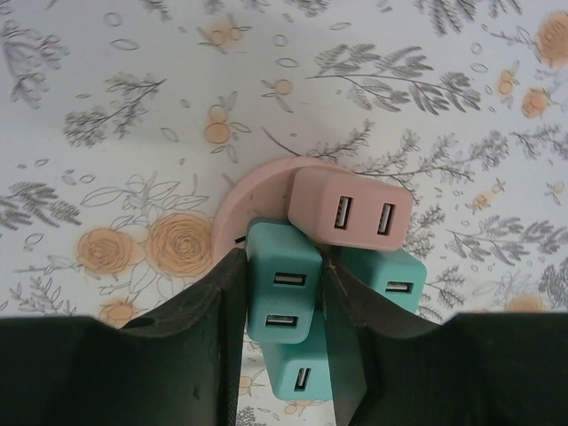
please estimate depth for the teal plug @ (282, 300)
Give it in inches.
5.2 inches.
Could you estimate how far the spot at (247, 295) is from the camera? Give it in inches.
5.4 inches.
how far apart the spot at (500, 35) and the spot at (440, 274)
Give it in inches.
6.1 inches.
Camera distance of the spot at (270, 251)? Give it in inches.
5.1 inches.
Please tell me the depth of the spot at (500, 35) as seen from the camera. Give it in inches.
8.0 inches.
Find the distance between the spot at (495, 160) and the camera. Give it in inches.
8.9 inches.
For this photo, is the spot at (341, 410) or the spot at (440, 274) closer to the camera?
The spot at (341, 410).
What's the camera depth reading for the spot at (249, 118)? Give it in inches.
7.3 inches.
